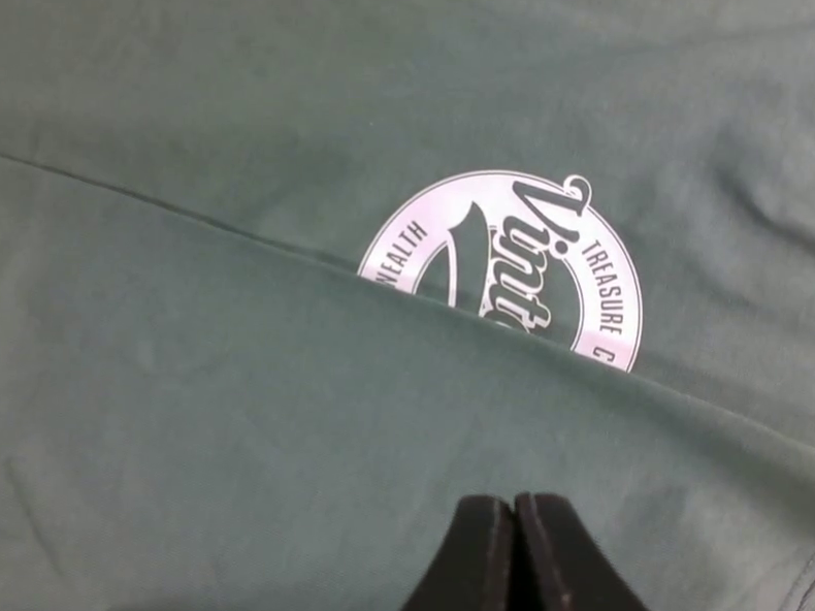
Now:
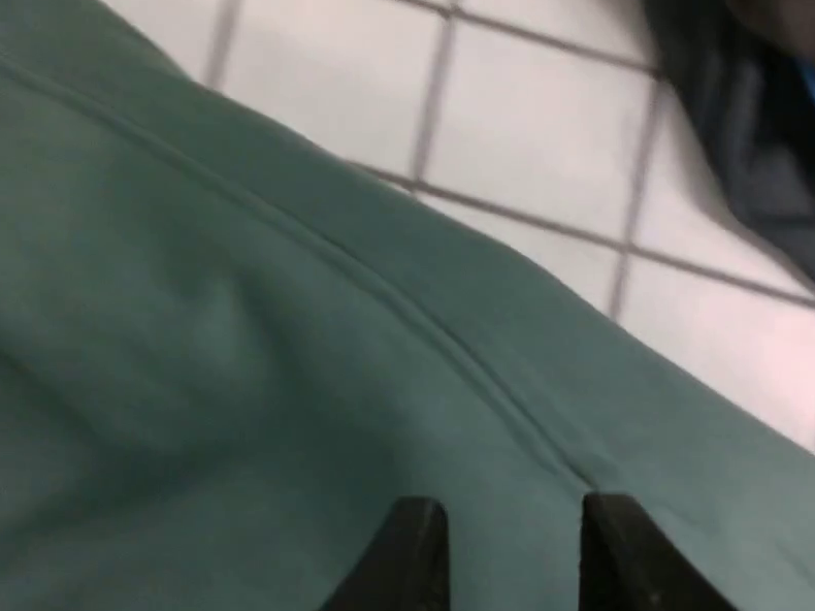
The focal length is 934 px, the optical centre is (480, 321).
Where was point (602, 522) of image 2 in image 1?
on the gripper
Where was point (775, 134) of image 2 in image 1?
out of view
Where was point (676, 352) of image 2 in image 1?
out of view
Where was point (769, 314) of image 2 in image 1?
out of view
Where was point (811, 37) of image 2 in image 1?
out of view
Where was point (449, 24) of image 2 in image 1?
out of view
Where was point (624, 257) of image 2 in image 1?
out of view
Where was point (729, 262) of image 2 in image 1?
out of view
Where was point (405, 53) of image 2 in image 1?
out of view
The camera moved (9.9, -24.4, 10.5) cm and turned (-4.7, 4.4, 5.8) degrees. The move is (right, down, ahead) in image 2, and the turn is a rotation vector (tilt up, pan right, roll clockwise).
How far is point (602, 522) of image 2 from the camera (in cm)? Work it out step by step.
Same point in image 1: it moves with the camera, so can't triangulate
Estimated depth ≈ 10.4 cm
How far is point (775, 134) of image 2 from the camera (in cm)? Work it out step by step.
Same point in image 1: out of view, so can't triangulate
Estimated depth ≈ 20.0 cm
